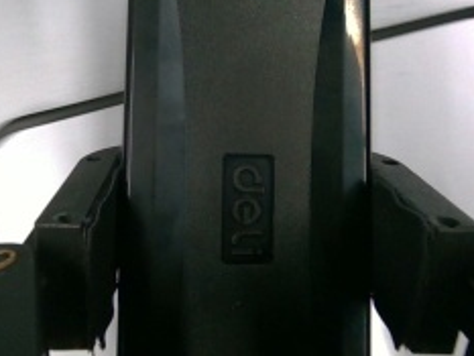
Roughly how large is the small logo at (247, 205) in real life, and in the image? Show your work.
True size ≈ 1.8 cm
Edges: (247, 155), (247, 261)
Size in pixels = 261 - 155 = 106 px
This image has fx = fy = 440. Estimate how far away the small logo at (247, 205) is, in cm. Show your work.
Depth = focal length × true size / size in pixels = 440 × 1.8 / 106 = 7.5 cm
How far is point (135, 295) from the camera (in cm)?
7.7
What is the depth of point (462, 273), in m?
0.061
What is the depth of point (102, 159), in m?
0.087
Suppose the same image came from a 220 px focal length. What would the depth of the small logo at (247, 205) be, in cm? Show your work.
Depth = focal length × true size / size in pixels = 220 × 1.8 / 106 = 3.7 cm
